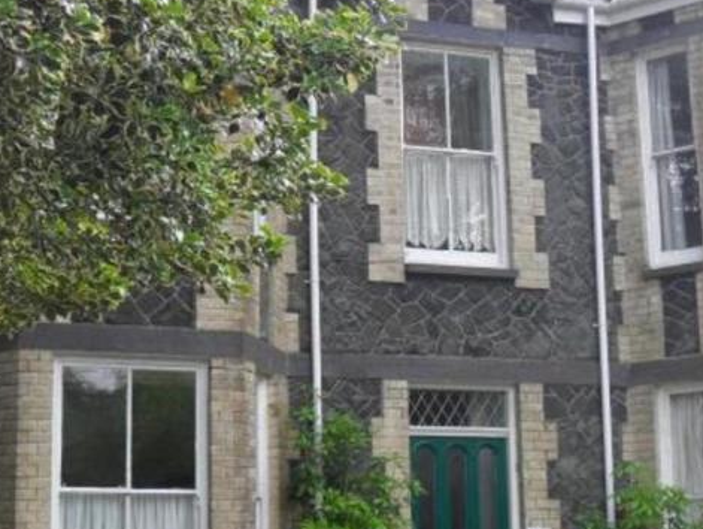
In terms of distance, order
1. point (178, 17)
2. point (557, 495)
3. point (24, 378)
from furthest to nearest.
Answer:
1. point (557, 495)
2. point (24, 378)
3. point (178, 17)

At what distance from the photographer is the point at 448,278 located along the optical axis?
1523 centimetres

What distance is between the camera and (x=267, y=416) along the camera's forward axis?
46.6 ft

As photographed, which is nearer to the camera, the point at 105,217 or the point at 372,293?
the point at 105,217

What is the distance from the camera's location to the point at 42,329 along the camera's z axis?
42.4 feet

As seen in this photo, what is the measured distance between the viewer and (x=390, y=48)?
33.5 feet

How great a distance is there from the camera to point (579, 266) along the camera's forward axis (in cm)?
1575

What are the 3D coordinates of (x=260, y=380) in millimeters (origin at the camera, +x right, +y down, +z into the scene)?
(-783, 994, 14139)

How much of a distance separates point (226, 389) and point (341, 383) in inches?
62.6

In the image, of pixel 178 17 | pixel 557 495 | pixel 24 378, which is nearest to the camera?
pixel 178 17

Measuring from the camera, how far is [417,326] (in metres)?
15.0

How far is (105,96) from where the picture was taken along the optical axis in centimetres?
869

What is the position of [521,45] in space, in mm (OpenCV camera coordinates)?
(1655, -2127, 15951)

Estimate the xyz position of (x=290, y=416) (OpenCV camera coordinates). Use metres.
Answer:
(-0.53, 1.32, 14.38)

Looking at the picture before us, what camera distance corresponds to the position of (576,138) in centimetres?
1600

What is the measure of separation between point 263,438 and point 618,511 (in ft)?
11.4

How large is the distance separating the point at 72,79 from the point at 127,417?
5.22m

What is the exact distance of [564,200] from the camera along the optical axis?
15818 mm

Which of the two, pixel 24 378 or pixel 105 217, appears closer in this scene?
pixel 105 217

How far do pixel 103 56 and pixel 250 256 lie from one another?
2340 mm

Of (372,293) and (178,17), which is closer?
(178,17)

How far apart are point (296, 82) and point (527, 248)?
610 centimetres

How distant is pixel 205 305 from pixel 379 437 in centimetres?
227
